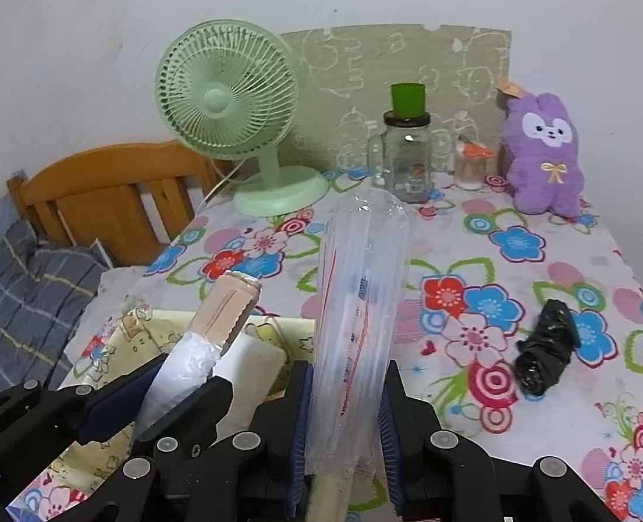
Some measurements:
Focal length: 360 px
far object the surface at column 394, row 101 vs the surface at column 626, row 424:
the surface at column 394, row 101
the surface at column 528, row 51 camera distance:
471 millimetres
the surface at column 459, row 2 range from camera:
457 millimetres
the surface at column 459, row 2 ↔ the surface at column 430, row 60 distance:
127 millimetres
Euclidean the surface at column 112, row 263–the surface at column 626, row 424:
1196 millimetres
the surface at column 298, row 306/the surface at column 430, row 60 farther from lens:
the surface at column 430, row 60
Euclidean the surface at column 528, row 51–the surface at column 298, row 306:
574 millimetres
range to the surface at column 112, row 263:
967 millimetres
